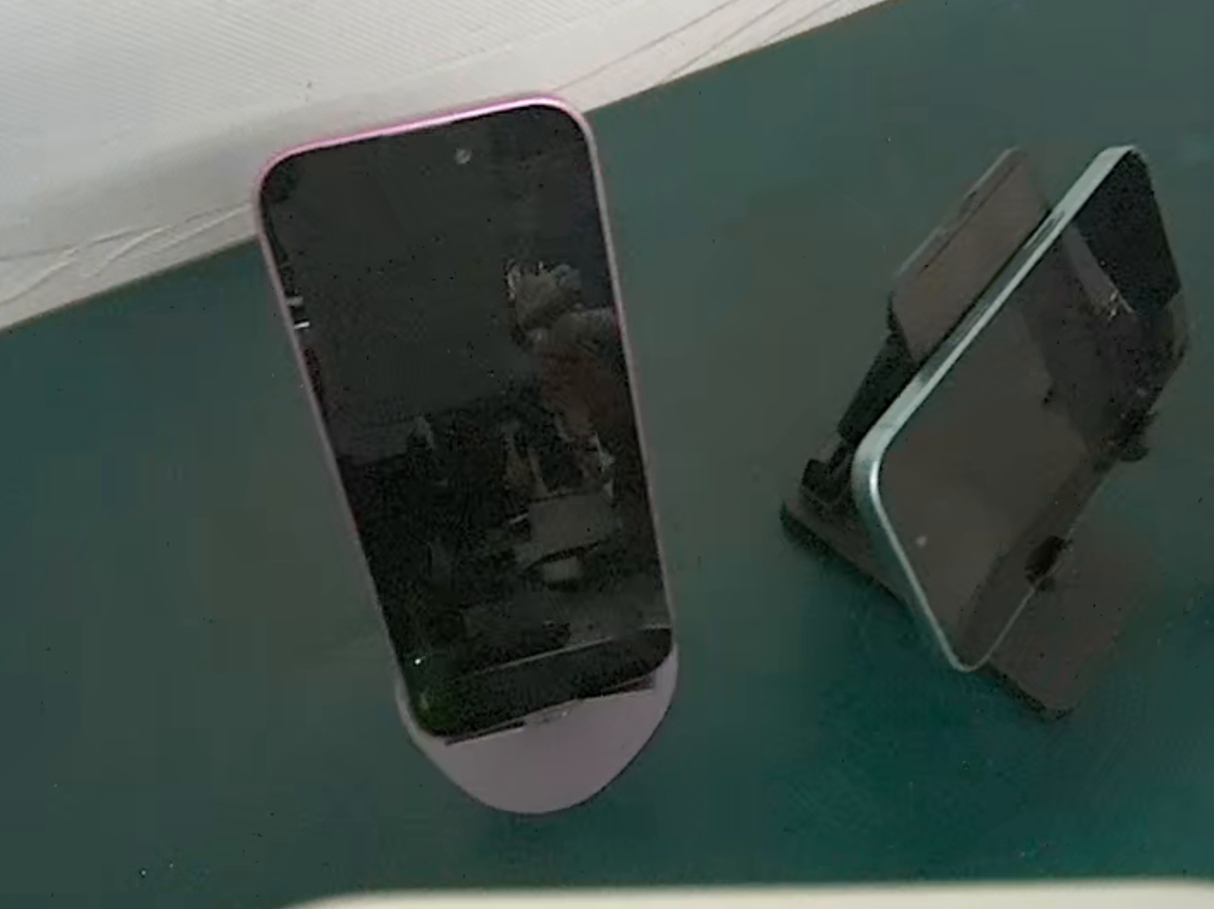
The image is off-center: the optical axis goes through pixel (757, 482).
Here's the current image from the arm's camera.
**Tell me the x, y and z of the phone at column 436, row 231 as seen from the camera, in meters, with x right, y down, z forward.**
(-0.066, -0.044, 0.245)

